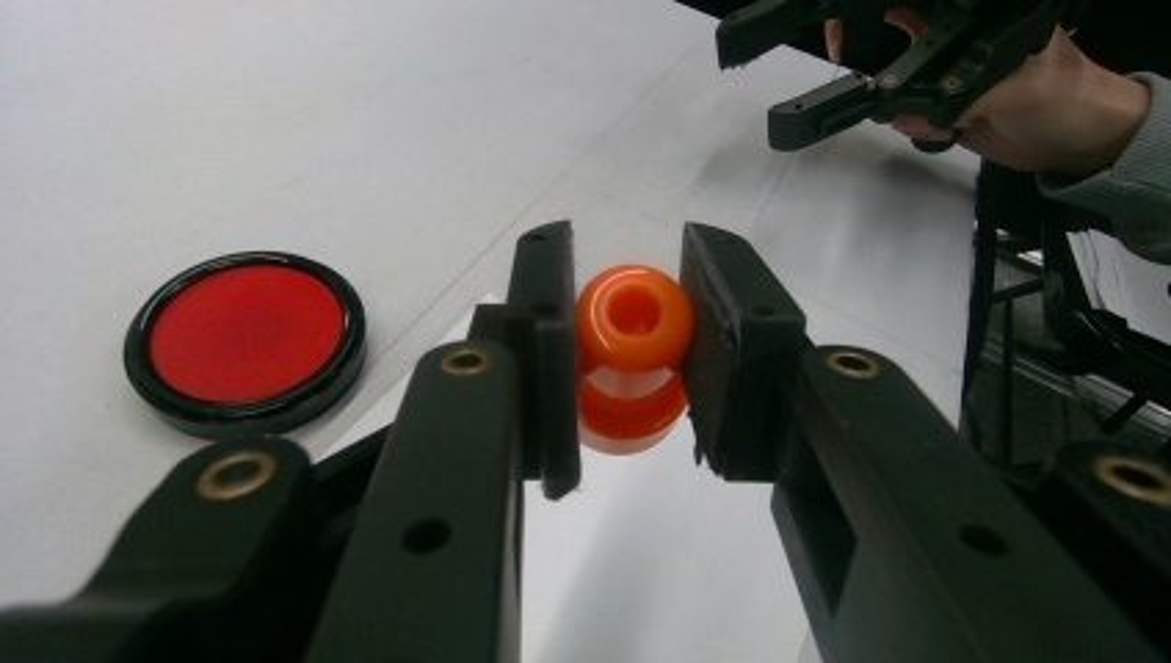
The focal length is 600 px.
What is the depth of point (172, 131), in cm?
25.6
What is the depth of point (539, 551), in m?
0.175
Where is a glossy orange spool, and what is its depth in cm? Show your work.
Pixel: (636, 324)
Edges: (635, 266), (635, 451)
Size in pixels = 451 − 266 = 185 px
True size ≈ 3.4 cm
Depth = focal length × true size / size in pixels = 600 × 3.4 / 185 = 11.0 cm
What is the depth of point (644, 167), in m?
0.307
